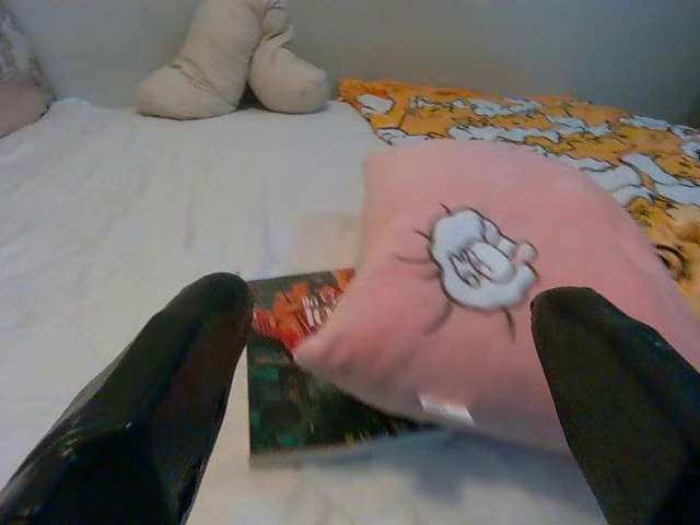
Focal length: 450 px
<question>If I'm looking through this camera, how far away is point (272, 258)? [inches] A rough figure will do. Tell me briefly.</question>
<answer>The depth of point (272, 258) is 20 inches.</answer>
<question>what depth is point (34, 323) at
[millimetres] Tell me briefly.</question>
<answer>From the lens, point (34, 323) is about 395 millimetres away.</answer>
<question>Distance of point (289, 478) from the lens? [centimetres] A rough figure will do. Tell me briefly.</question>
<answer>The distance between the lens and point (289, 478) is 29 centimetres.</answer>
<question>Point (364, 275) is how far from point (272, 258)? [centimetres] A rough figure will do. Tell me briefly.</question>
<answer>A straight line from point (272, 258) to point (364, 275) would be 24 centimetres long.</answer>
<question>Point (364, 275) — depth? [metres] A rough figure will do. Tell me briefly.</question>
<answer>The distance between the lens and point (364, 275) is 0.30 metres.</answer>
